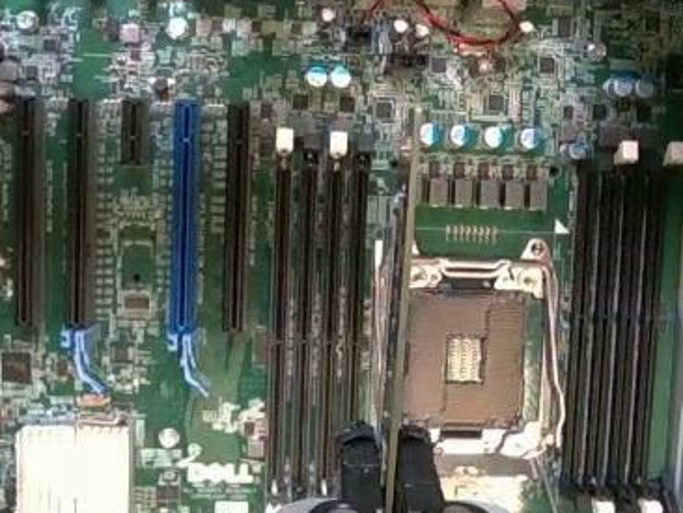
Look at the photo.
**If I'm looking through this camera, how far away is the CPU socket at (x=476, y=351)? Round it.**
12 in

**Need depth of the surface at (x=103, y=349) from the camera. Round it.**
12 in

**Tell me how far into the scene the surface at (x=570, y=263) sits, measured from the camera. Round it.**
12 in

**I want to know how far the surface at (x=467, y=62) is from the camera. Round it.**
12 in

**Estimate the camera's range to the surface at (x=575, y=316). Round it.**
12 in

